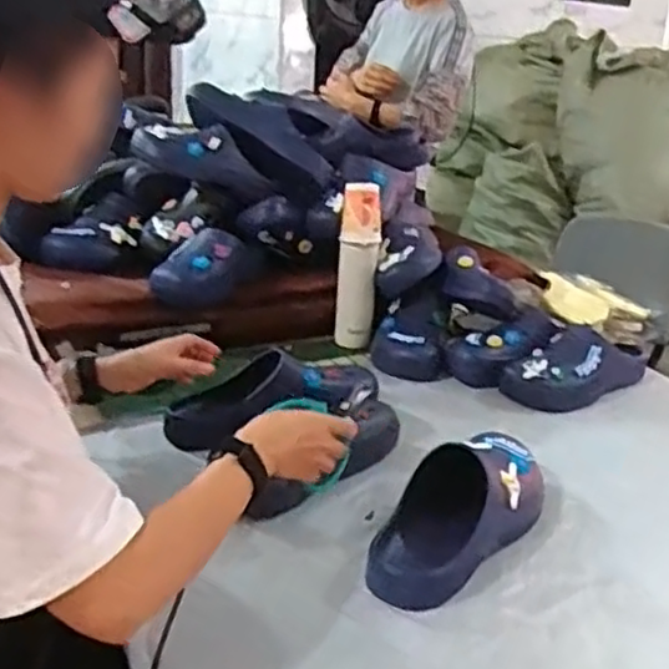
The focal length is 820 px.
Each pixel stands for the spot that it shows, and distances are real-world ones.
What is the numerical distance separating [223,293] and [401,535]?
2.099 ft

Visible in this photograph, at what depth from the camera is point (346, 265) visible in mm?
1467

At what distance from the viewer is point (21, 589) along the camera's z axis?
0.607 m

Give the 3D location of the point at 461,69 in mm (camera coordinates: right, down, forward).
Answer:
(341, -710, 2183)

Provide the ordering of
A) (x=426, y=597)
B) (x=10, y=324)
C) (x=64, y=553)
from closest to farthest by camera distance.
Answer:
(x=64, y=553) < (x=10, y=324) < (x=426, y=597)

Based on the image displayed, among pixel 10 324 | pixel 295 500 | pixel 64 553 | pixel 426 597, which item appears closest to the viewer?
pixel 64 553

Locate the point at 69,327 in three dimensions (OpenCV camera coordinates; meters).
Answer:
(-0.405, -0.012, 1.302)

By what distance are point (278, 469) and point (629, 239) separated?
191.1cm

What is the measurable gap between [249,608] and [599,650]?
0.338m

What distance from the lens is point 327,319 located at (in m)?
1.517

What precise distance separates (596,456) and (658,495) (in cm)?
11.6

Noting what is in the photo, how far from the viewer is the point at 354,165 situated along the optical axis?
1.635 metres

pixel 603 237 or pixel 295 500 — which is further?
pixel 603 237

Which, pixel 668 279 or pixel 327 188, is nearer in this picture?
pixel 327 188

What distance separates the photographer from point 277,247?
1.525 meters

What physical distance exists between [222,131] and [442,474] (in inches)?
32.52

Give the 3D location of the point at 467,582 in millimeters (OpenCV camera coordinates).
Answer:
(140, 261, 859)

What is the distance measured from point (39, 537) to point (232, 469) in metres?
0.199

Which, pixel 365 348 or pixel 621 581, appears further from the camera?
pixel 365 348

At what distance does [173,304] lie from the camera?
1.364 m

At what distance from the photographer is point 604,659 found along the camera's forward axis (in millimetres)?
764

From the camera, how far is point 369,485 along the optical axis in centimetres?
105.9

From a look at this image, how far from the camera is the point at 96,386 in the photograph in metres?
1.059
